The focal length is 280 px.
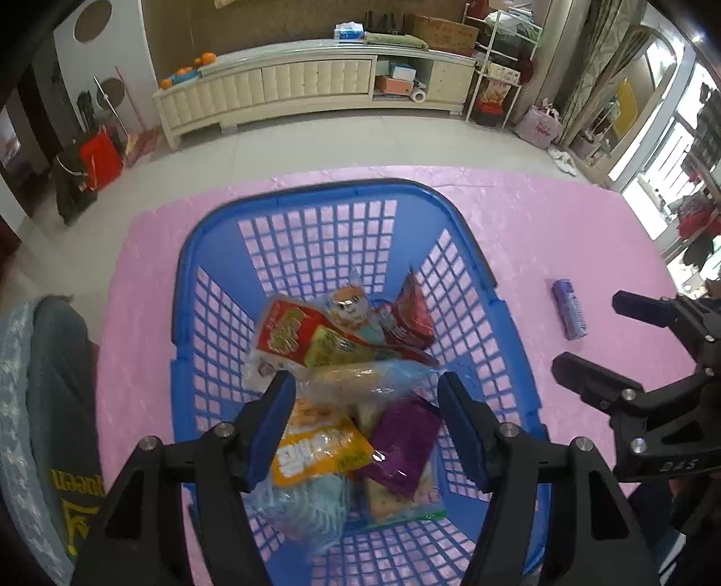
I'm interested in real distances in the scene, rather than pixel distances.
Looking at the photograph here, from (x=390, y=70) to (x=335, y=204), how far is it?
1.41 meters

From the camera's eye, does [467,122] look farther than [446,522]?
Yes

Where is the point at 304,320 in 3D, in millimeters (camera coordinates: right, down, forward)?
(-41, 13, 188)

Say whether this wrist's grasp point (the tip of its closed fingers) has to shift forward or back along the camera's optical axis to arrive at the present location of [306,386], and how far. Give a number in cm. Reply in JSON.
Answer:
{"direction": "forward", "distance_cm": 4.7}

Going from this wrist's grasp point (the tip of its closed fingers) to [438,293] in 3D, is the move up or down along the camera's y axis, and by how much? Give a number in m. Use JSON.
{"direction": "up", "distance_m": 0.040}

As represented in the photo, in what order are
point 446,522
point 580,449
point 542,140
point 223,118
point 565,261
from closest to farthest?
point 580,449 → point 446,522 → point 565,261 → point 223,118 → point 542,140

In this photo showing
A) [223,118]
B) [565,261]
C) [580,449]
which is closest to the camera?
[580,449]

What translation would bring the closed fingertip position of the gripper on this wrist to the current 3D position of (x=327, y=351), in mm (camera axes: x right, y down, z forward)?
(-26, 2, 66)

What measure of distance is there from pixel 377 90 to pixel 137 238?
1.38 metres

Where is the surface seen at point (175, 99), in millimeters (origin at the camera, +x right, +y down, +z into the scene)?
(-883, -945, 808)

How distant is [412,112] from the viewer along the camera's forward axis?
4.166 feet

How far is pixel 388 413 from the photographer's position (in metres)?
0.18

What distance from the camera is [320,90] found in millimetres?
1049

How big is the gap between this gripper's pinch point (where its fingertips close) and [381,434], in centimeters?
7.0

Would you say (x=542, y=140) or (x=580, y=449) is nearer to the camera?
(x=580, y=449)

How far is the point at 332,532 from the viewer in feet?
0.42

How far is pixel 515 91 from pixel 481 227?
1.54m

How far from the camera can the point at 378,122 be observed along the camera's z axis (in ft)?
3.86

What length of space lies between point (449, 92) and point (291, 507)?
5.633ft

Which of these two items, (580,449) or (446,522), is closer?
(580,449)

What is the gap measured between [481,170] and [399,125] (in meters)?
1.04

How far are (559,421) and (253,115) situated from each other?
1535 millimetres

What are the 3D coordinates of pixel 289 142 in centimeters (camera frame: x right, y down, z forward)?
(-32.7, -70.3, 105.6)

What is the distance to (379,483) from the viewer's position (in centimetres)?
16.4

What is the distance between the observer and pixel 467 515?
141 millimetres

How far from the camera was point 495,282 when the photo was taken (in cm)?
14.2

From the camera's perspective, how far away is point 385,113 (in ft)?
4.04
